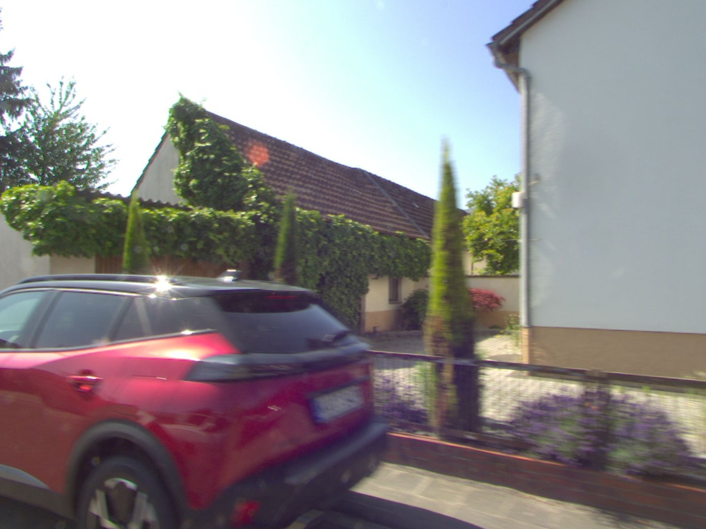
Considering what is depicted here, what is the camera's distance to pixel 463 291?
13.1ft

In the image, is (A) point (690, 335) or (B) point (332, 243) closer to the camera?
(A) point (690, 335)

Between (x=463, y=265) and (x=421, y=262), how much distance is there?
11.7 metres

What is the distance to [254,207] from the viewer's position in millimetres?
9894

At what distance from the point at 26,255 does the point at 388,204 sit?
38.7ft

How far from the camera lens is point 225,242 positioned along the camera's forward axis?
862 cm

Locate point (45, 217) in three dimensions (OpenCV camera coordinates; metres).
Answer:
(-4.05, -0.59, 6.50)

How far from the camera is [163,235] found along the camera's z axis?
306 inches

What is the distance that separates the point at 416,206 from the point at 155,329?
18.2m

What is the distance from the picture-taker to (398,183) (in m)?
21.3

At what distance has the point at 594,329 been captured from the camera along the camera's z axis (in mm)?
7152

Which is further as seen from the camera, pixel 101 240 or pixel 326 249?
pixel 326 249

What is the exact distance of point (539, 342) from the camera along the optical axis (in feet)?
24.7

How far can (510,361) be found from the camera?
890cm

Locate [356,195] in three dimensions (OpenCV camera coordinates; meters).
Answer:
(0.11, -2.05, 15.38)

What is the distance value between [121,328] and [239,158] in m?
8.45

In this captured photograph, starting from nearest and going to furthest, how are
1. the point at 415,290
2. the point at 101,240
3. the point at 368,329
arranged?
1. the point at 101,240
2. the point at 368,329
3. the point at 415,290

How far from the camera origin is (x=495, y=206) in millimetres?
16741

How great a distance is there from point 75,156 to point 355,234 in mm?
24356

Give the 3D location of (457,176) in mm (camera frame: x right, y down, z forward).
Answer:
(855, -694, 4079)

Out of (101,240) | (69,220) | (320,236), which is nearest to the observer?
(69,220)

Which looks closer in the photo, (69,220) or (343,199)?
(69,220)

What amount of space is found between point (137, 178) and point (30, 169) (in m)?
23.1
